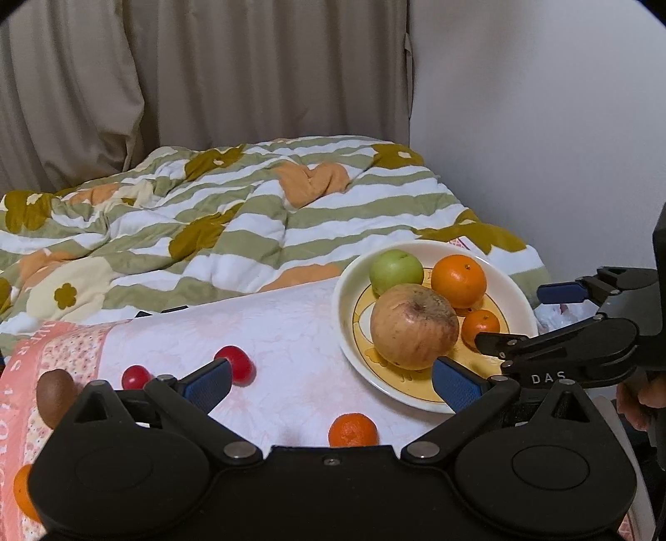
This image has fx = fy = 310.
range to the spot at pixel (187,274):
552 millimeters
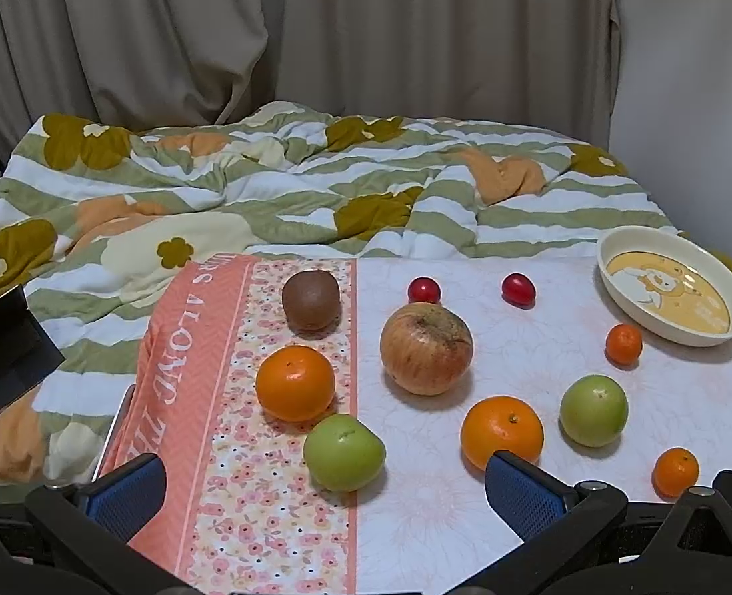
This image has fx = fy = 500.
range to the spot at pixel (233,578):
268 millimeters
